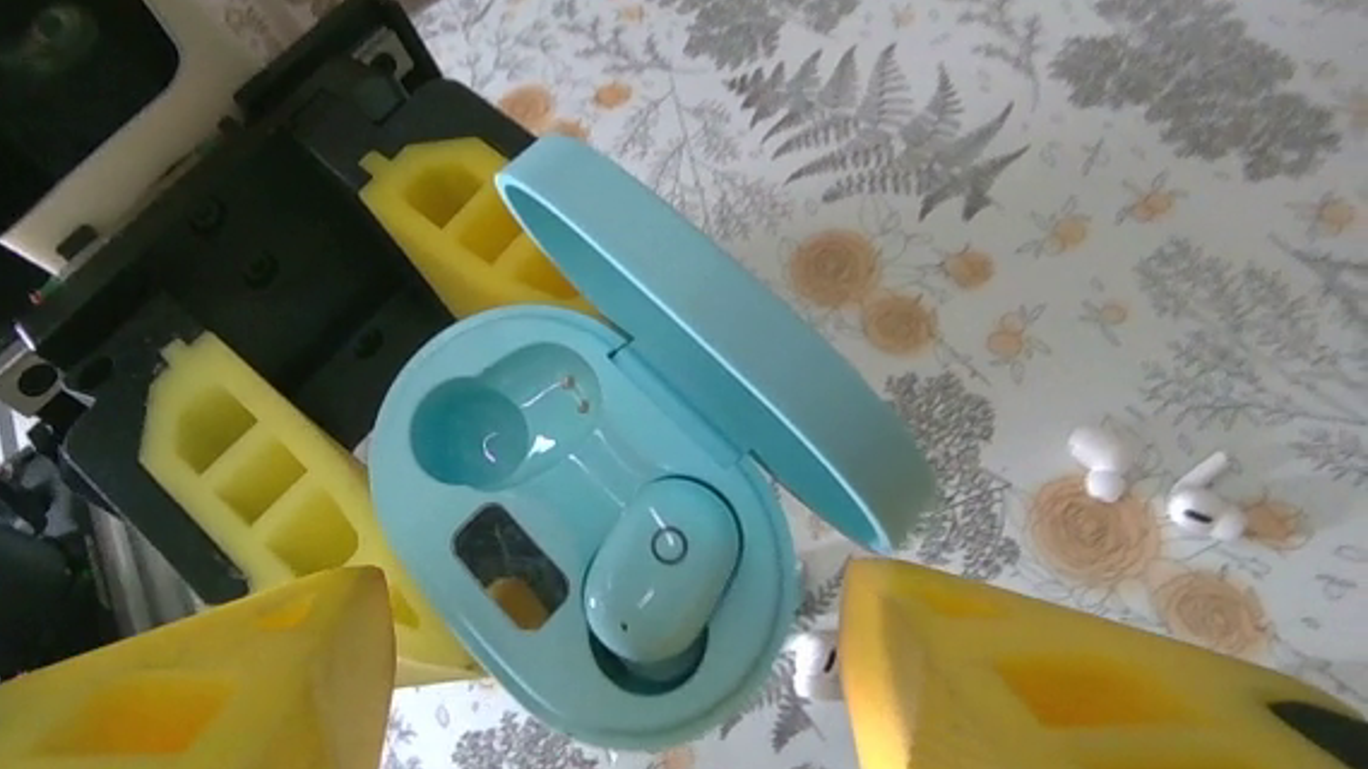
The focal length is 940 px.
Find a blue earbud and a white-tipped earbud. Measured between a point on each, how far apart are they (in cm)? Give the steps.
Blue earbud: at (659, 575), depth ≈ 10.7 cm
White-tipped earbud: at (1097, 450), depth ≈ 33.2 cm
Difference in the image plane ≈ 17.2 cm
Depth difference = 33.2 - 10.7 = 22.5 cm
Total distance = sqrt(difference in the image plane^2 + depth difference^2) = sqrt(17.2^2 + 22.5^2) = 28.3 cm
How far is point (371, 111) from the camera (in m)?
0.154
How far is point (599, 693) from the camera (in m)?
0.107
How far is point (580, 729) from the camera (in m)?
0.106
